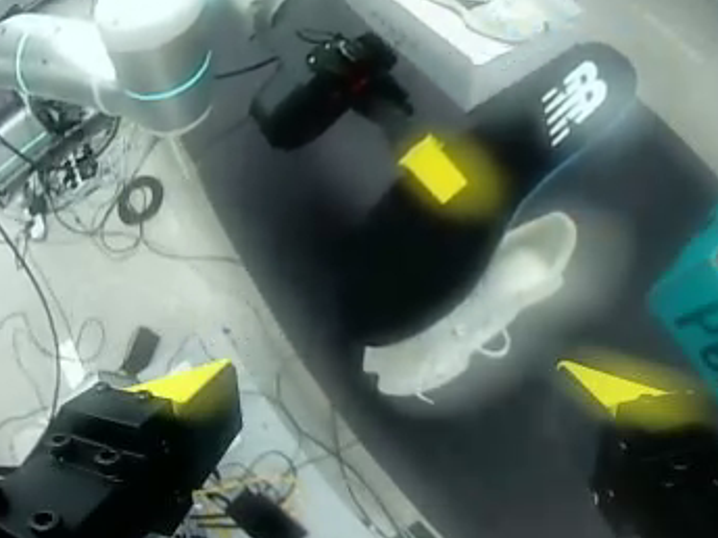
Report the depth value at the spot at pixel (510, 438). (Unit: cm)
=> That's 48.3 cm.
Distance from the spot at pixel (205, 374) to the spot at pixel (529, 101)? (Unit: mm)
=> It comes to 242 mm.
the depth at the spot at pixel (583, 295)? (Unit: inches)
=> Looks like 20.9 in.
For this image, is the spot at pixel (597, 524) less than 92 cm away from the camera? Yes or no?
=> yes
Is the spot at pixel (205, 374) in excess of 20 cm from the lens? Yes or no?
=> no
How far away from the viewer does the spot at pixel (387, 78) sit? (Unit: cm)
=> Roughly 27.3 cm from the viewpoint.
